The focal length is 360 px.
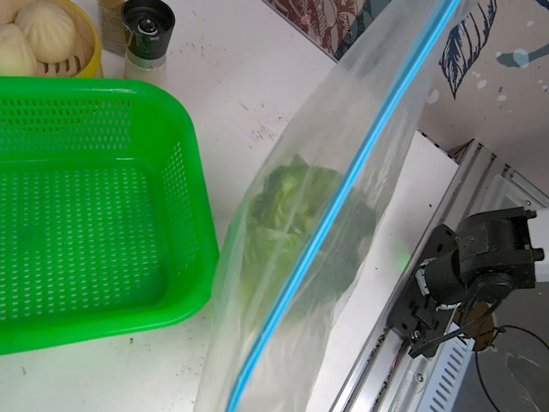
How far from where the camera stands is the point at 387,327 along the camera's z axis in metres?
0.505

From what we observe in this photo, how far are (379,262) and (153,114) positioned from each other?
367mm

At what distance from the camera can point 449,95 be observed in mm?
739

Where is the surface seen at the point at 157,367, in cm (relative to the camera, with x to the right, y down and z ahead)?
(-12.9, 16.8, 36.8)

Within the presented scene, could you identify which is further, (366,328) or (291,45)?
(291,45)

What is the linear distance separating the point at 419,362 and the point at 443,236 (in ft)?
0.632

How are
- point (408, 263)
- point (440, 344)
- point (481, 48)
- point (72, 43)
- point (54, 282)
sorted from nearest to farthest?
point (54, 282), point (72, 43), point (440, 344), point (408, 263), point (481, 48)

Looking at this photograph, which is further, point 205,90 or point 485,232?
point 205,90

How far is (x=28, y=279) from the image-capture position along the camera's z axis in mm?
354

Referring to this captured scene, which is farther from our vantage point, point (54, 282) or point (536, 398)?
point (536, 398)

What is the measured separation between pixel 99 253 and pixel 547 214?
49.2 cm

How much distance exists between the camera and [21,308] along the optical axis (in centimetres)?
34.0

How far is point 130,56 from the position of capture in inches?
17.40

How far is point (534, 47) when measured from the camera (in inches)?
25.06

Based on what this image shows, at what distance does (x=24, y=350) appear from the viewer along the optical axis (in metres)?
0.251

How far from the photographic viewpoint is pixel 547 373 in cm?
56.4

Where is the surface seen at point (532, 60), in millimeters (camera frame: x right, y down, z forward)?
(385, -203, 648)

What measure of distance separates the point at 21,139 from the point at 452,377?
0.612 meters

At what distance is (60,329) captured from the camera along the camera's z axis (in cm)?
26.4

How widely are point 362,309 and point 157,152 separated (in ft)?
1.094

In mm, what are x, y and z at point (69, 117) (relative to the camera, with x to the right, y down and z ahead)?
(-236, -95, 389)

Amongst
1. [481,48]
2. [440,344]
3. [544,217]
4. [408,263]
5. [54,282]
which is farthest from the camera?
[481,48]

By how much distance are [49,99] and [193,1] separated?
380 millimetres
